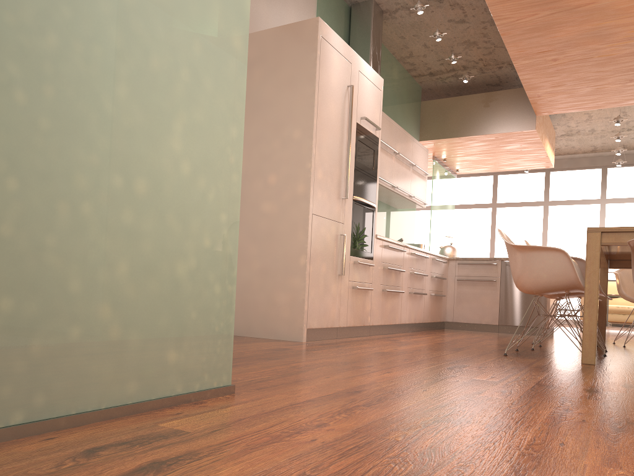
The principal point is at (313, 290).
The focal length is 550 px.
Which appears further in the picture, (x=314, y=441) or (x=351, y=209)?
(x=351, y=209)

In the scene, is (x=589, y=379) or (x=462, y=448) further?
(x=589, y=379)

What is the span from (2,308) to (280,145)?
10.1 feet

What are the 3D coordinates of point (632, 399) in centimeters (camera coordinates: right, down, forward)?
(117, 40, 201)

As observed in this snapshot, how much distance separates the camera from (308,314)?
384 cm

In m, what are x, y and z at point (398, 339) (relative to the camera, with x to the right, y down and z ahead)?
(0.70, 0.40, 4.49)

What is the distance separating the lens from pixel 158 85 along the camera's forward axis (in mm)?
1417

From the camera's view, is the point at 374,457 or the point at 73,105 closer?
the point at 374,457

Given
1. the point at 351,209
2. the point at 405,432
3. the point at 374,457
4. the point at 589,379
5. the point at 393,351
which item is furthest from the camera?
the point at 351,209

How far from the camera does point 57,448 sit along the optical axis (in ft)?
3.48

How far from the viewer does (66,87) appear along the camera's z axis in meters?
1.19

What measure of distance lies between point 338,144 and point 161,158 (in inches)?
113

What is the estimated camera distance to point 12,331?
1.10m

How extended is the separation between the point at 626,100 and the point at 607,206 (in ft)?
15.2

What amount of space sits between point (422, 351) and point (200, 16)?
2522 millimetres

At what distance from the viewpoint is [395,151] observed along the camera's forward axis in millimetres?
5917

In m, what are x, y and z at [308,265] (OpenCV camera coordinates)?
(-0.03, -0.18, 3.82)

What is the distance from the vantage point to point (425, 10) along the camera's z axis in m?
5.78

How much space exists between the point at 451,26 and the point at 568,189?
604 cm

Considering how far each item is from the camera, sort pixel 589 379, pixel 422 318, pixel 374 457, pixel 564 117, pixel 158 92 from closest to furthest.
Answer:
pixel 374 457 < pixel 158 92 < pixel 589 379 < pixel 422 318 < pixel 564 117

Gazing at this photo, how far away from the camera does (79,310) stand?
1.24m

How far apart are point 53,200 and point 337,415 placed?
87cm

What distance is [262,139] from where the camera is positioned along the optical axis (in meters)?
4.02
